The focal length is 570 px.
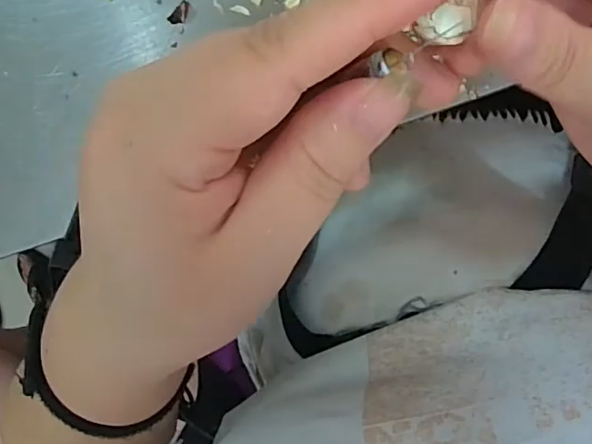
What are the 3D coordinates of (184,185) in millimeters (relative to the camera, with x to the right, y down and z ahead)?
(-23, -7, 114)

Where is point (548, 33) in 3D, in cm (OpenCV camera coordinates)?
(5.3, -3.9, 10.7)

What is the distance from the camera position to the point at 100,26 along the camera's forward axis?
8.86 inches

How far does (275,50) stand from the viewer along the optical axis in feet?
0.346

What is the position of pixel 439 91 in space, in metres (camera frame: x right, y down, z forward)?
(0.035, -0.032, 0.134)

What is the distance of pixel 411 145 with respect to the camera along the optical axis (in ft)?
1.082

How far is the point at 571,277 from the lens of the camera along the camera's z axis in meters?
0.252

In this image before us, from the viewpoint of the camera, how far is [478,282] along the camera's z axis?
0.259m

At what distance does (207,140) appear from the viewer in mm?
109

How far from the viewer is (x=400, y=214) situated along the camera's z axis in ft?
0.956

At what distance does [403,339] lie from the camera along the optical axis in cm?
23.0

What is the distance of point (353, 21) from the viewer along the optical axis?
105mm
